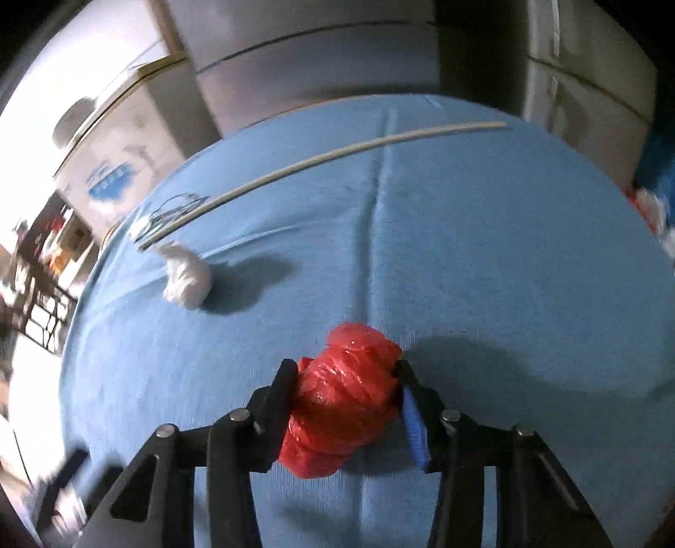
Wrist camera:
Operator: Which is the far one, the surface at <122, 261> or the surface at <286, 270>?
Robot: surface at <122, 261>
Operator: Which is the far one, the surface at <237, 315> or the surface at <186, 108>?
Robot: surface at <186, 108>
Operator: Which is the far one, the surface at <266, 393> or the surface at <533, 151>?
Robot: surface at <533, 151>
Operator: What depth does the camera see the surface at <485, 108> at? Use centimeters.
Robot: 32.1
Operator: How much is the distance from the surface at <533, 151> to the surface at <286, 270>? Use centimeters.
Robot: 35.1
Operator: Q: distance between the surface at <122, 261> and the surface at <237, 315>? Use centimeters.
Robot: 26.1
